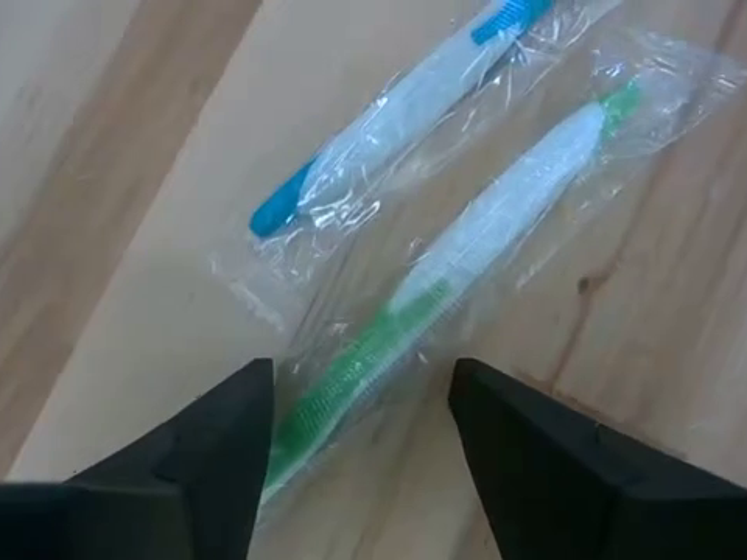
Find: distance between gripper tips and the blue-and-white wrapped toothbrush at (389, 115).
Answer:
Around 0.054 meters.
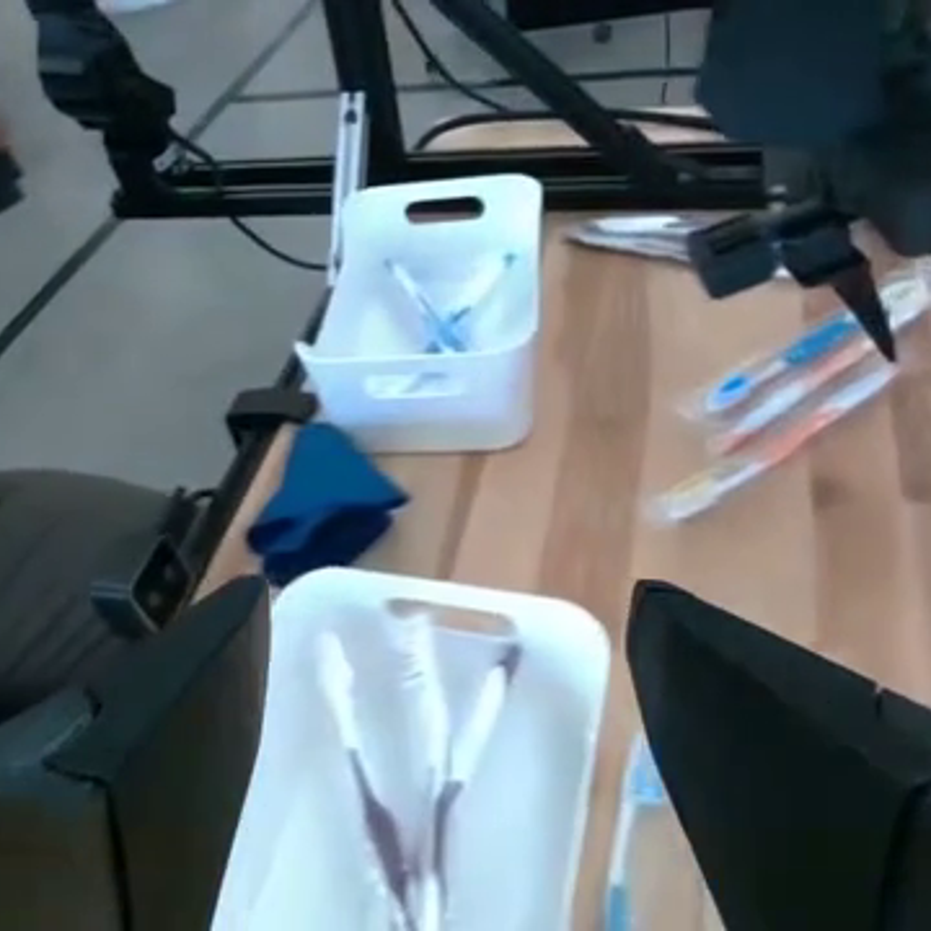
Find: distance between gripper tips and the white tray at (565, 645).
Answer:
Around 0.241 meters.
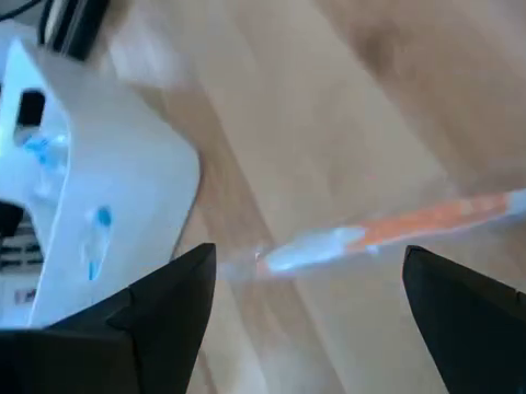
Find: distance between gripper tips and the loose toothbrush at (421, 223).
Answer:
Around 0.053 meters.
